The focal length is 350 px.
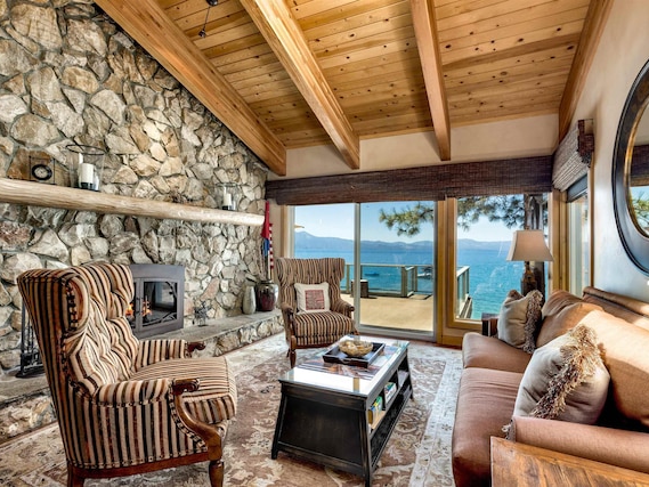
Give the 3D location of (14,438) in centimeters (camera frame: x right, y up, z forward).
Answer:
(-192, -121, 222)

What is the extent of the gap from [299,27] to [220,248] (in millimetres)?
2754

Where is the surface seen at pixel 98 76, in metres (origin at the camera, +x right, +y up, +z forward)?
(-2.11, 1.56, 3.33)

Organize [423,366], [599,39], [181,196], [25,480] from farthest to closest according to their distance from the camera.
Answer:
[181,196], [423,366], [599,39], [25,480]

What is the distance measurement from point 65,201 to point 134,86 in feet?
5.02

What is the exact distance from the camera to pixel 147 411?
5.20 ft

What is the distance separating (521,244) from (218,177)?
12.0 feet

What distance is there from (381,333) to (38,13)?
4.79m

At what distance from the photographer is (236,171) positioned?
16.2 ft

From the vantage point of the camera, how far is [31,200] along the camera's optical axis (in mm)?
2633

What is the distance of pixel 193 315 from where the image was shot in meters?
4.22

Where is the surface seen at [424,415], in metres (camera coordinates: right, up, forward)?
(0.72, -1.24, 2.50)

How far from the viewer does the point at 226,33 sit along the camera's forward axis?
141 inches

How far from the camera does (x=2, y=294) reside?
2.69 meters

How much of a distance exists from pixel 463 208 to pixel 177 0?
12.5 feet

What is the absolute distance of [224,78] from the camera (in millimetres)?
4219

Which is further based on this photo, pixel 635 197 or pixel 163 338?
pixel 163 338

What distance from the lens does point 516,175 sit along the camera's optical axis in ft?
12.9

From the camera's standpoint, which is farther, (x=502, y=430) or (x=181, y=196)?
(x=181, y=196)

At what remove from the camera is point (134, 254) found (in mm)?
3607

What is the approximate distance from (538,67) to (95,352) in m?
4.19

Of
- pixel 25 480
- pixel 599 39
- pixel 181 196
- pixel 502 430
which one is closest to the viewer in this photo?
pixel 502 430

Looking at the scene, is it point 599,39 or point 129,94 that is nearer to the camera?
point 599,39
